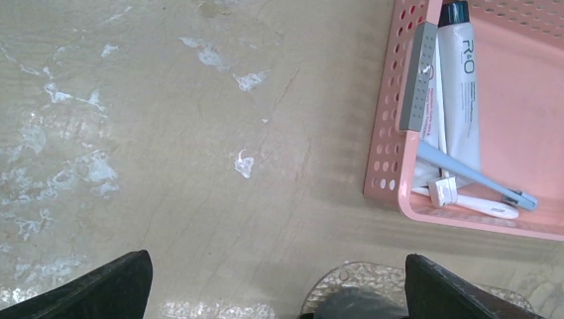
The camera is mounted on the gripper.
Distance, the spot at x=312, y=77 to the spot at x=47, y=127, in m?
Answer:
0.210 metres
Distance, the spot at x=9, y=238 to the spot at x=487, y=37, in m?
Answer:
0.455 metres
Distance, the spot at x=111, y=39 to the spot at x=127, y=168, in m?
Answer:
0.096 metres
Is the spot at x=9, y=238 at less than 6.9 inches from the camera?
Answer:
Nope
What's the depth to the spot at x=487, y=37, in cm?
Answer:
Roughly 42.8 centimetres.
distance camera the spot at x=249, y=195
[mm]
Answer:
Maybe 361 millimetres.
